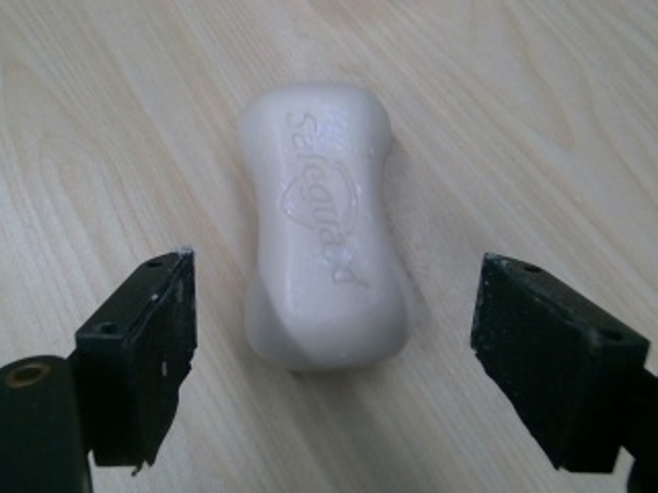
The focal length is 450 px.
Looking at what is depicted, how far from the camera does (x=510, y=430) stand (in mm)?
152

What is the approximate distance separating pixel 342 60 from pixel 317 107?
49 millimetres

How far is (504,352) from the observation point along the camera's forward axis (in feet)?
0.301

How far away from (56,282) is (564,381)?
0.153 m

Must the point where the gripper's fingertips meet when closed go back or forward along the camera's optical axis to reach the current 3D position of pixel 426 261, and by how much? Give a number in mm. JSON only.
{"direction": "forward", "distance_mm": 50}

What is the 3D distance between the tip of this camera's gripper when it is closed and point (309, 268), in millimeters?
15

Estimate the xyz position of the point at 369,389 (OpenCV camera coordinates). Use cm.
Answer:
(1.3, 4.8, 15.0)

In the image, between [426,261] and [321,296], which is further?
[426,261]

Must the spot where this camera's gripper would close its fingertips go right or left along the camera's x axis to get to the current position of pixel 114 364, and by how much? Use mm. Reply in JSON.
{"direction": "left", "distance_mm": 31}

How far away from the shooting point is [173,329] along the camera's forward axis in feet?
0.271

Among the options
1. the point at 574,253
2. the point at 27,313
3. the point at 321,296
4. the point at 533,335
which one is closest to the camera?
the point at 533,335

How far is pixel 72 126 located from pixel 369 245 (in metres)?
0.123

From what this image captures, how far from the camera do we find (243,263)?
0.157 m

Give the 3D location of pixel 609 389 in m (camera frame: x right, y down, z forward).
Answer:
(0.042, 0.022, 0.071)

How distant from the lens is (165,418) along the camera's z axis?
7.9cm

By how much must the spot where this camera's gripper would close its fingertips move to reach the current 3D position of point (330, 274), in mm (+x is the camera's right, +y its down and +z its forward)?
(1, 1, 14)

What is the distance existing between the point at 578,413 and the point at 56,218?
16.4 cm

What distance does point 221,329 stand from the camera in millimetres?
151

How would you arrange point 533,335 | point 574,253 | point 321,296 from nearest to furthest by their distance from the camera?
1. point 533,335
2. point 321,296
3. point 574,253

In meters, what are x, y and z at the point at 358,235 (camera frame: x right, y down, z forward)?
(0.008, -0.003, 0.131)

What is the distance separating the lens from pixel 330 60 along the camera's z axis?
0.178m

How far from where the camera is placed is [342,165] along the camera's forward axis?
13.7 centimetres

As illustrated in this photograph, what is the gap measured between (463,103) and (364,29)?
5.0 centimetres

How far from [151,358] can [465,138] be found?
5.65 inches

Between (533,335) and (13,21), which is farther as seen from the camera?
(13,21)

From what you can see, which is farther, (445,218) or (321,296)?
(445,218)

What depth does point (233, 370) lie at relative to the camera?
0.486ft
